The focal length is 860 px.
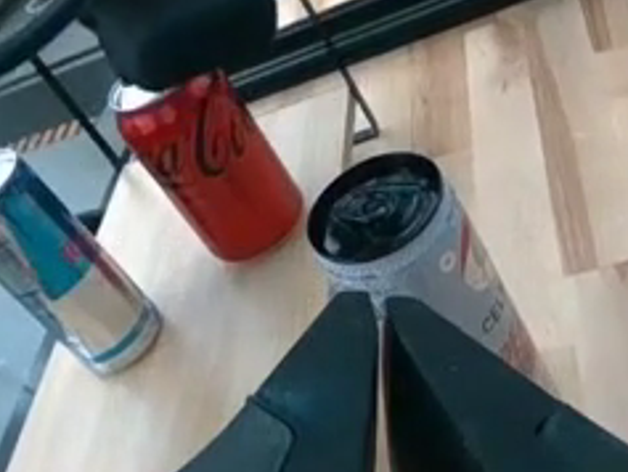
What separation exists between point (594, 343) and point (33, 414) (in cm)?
31.7

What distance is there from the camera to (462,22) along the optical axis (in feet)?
2.189

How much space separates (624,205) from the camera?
18.39 inches

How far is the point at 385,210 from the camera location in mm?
314

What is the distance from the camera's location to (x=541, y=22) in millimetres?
621

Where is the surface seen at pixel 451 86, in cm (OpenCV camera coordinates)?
(9.9, -10.9, 61.7)

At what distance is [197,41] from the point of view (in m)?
0.307

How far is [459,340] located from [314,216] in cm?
24.0

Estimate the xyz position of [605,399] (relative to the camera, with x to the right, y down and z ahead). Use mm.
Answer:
(132, 73, 395)

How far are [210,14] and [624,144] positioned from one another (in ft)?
0.958

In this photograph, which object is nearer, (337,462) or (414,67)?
(337,462)

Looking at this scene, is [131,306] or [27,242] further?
[131,306]

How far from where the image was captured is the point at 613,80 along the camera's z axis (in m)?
0.541

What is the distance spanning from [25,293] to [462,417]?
1.363 ft

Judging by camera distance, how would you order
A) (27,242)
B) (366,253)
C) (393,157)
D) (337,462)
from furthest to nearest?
1. (27,242)
2. (393,157)
3. (366,253)
4. (337,462)

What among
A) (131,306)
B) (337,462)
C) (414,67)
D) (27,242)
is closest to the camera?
(337,462)

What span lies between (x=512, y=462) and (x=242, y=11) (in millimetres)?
269

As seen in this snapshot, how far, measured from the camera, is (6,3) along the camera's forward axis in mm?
313

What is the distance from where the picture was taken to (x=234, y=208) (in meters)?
0.490

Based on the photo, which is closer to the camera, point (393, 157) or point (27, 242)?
point (393, 157)

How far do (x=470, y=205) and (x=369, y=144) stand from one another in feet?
0.380

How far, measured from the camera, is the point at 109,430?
46.8 cm

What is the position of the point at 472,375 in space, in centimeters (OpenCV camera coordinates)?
(1.5, 1.3, 8.1)
